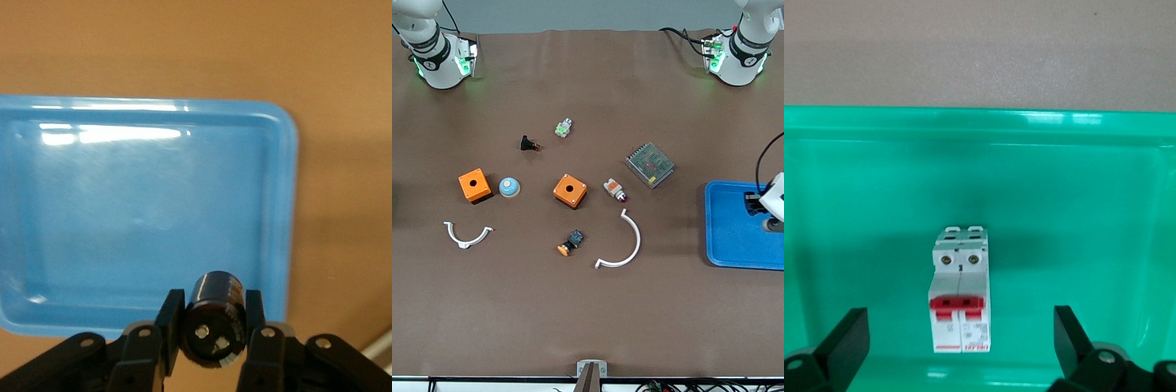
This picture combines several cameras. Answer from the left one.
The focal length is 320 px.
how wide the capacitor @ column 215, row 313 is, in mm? 26 mm.
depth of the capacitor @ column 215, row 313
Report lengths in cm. 12.8 cm.
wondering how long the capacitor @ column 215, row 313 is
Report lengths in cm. 4.7 cm.
